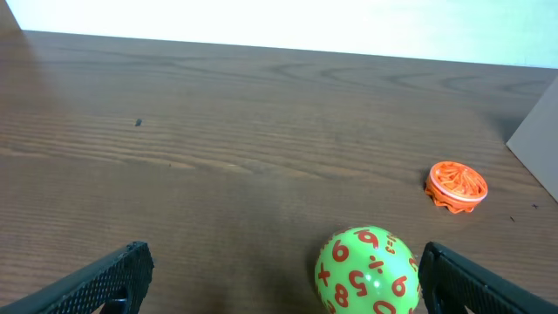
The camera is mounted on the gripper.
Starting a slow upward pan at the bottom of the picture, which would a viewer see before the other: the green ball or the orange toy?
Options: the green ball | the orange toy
the green ball
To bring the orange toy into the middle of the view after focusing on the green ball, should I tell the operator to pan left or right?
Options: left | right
right
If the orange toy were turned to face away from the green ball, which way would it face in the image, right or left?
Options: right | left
right
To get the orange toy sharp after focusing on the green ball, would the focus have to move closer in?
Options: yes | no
no
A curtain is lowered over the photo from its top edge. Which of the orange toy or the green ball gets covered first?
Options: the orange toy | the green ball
the orange toy
